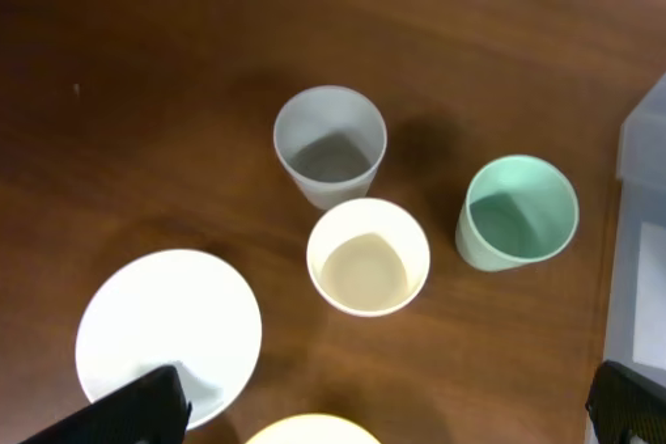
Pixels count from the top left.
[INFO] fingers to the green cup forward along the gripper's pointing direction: 260mm
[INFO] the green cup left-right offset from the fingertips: right by 107mm
